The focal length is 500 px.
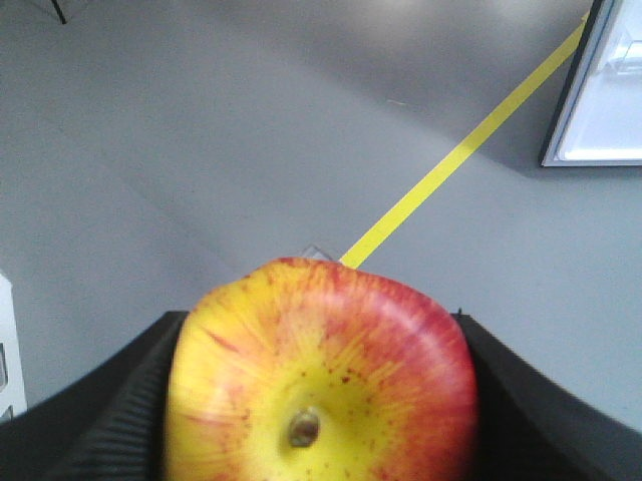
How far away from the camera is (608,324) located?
114.1 centimetres

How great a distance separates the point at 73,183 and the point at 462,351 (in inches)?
67.42

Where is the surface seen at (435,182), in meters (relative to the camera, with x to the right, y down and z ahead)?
(0.337, -0.117, 1.452)

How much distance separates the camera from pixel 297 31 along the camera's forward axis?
202.3 cm

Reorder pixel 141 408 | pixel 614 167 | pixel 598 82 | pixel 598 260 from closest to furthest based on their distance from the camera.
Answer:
pixel 141 408
pixel 598 82
pixel 598 260
pixel 614 167

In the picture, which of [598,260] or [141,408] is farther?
[598,260]

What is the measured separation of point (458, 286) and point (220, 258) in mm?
634

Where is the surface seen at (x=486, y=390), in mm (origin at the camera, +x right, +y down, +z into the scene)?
(32, 32, 96)

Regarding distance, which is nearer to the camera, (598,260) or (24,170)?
(598,260)

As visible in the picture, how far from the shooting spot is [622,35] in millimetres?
1049

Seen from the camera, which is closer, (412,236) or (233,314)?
(233,314)

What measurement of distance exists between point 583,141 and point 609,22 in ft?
1.160

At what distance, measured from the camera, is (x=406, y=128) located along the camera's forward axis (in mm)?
1606

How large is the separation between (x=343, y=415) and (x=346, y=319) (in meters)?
0.018

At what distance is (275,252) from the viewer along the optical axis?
1356mm

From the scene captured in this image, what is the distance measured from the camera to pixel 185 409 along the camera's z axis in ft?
0.301

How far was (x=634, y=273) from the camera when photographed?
1.211 m

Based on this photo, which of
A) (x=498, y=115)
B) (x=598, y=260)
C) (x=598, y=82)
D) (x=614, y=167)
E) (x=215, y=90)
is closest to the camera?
(x=598, y=82)

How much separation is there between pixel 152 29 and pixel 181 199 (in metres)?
1.025

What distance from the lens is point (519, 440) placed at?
0.266 ft

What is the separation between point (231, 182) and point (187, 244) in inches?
9.75

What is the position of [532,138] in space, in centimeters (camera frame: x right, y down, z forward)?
(64.4, -25.6, 152.0)

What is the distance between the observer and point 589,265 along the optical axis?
48.66 inches
